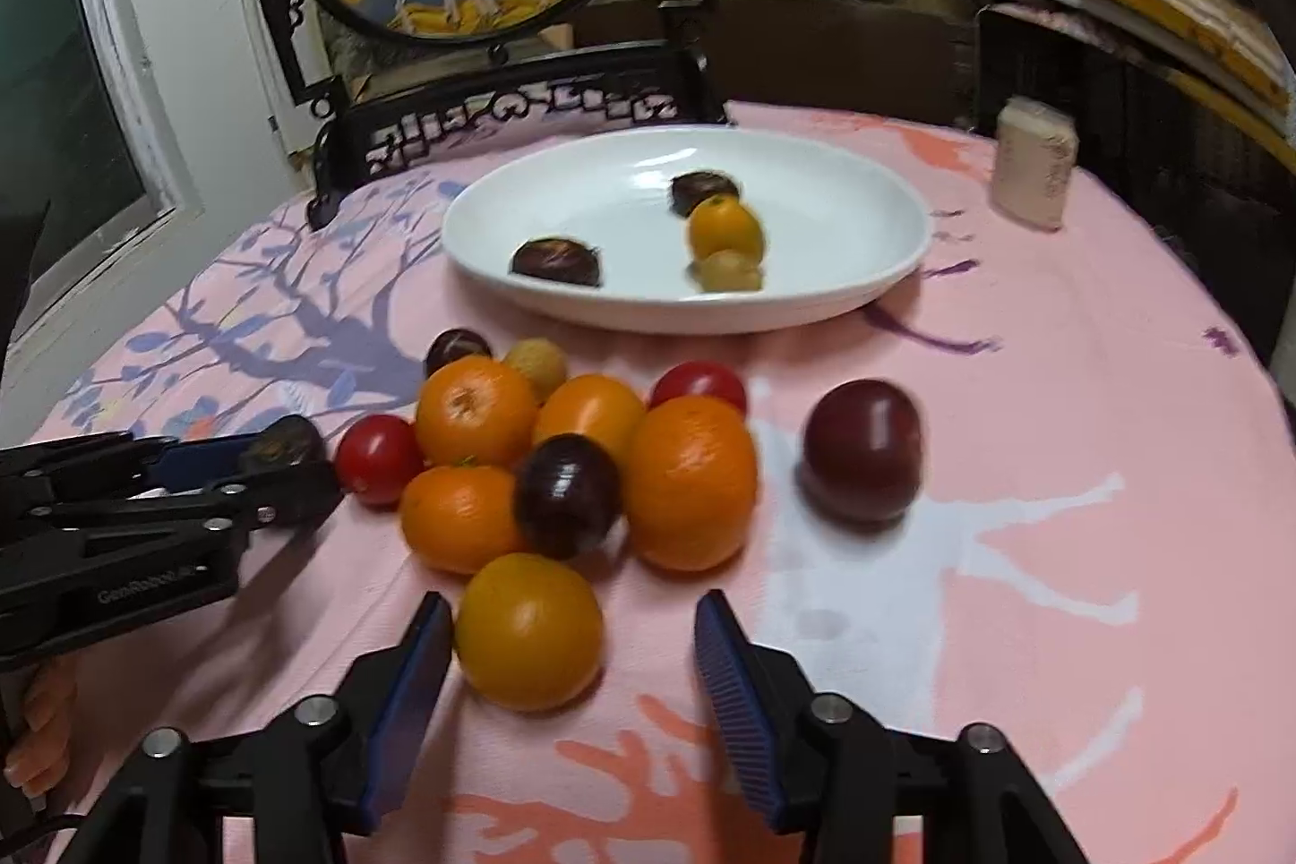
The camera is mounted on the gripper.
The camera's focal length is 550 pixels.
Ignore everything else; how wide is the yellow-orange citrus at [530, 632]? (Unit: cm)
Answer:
3.4 cm
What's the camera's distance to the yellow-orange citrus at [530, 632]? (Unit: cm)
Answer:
11.4 cm
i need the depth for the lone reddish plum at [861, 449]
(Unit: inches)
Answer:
5.2 in
